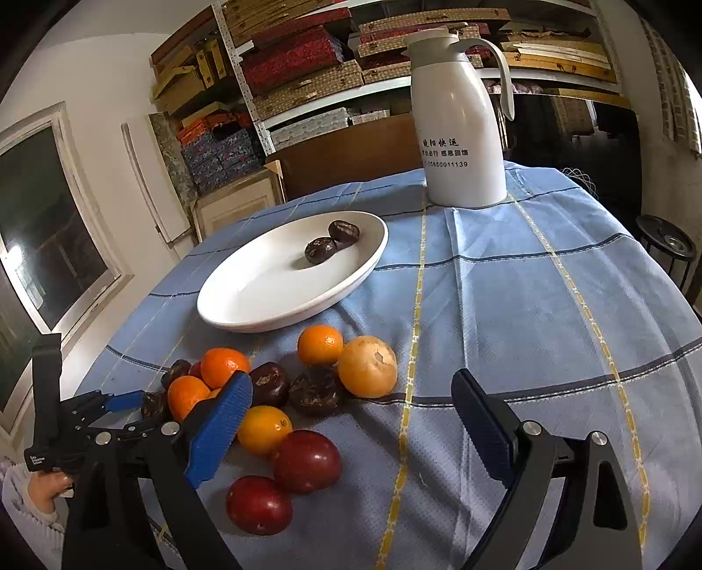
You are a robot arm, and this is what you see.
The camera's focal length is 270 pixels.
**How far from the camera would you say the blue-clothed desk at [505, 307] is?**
Somewhere near 8.1 inches.

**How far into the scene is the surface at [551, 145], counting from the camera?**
The camera is 55.2 inches from the surface at [551, 145].

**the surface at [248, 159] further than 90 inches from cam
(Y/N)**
N

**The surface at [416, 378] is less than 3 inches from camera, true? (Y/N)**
N

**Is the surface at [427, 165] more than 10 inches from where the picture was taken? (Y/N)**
Y

